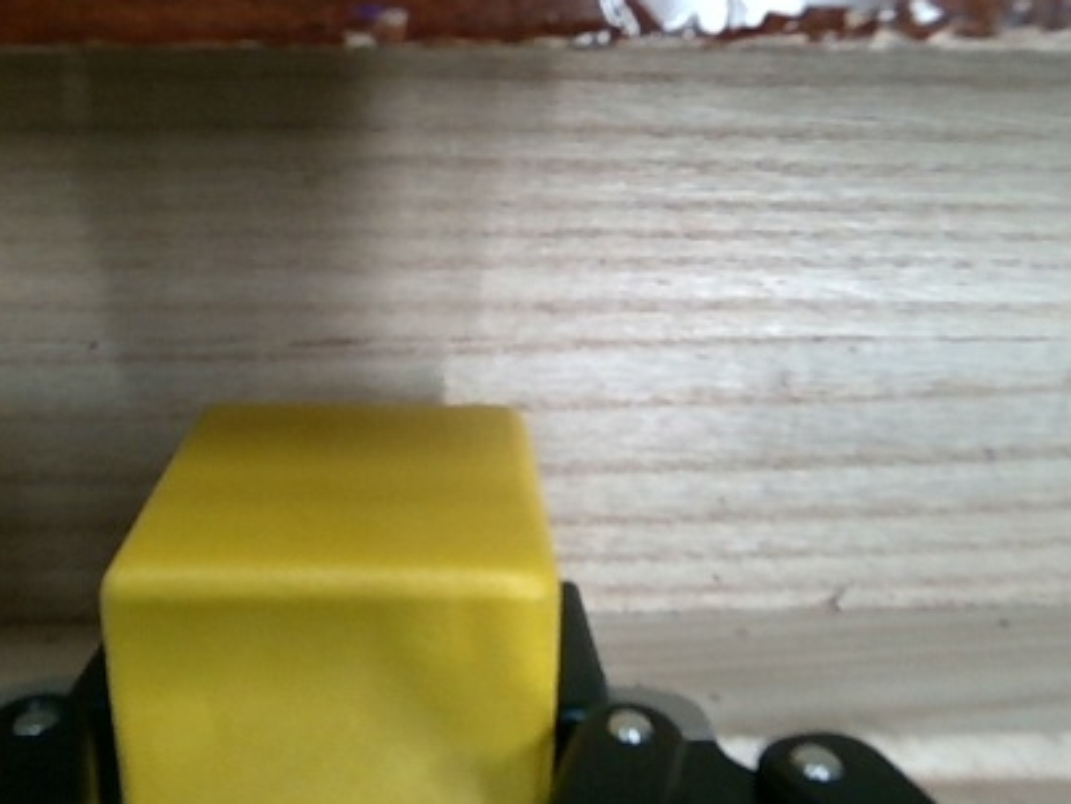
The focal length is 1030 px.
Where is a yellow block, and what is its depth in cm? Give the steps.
Position in the image: (331, 591)
Edge pixels: (107, 650), (556, 650)
Span in the image = 556 - 107 = 449 px
Actual span: about 4.9 cm
Distance from the camera = focal length * actual span / span in the image = 1030 * 4.9 / 449 = 11.2 cm
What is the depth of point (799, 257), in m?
0.19
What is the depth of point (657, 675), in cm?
18.2
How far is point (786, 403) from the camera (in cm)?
19.1
